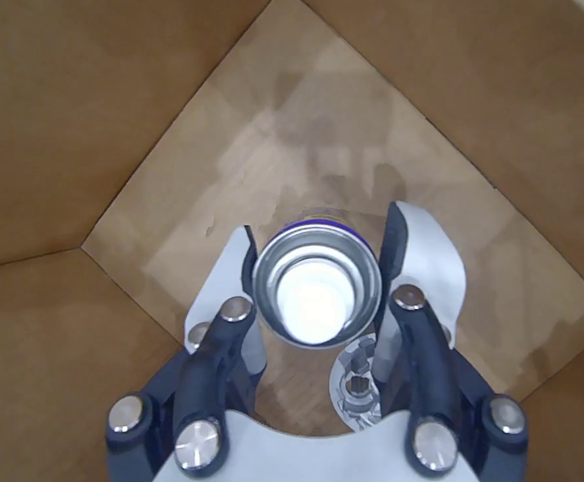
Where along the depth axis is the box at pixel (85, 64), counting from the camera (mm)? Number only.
125

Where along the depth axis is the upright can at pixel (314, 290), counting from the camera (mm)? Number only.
89

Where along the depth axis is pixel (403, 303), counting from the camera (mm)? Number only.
83

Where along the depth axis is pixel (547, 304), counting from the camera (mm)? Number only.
183

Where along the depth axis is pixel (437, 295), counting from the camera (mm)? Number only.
90

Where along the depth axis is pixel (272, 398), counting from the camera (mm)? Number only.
231

